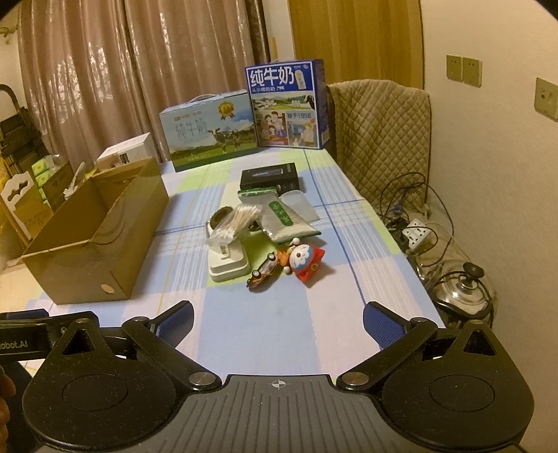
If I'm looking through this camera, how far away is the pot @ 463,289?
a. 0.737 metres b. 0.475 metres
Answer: b
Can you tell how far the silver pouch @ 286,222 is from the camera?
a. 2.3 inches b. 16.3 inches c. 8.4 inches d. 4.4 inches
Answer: b
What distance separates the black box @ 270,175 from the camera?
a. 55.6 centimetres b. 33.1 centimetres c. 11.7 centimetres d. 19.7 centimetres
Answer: a
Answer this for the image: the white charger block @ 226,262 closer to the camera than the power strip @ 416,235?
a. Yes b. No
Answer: a
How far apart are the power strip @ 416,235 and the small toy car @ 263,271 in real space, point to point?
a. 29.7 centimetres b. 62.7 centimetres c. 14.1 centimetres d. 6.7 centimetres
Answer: b
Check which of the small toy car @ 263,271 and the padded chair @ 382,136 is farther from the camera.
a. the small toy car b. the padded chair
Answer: b
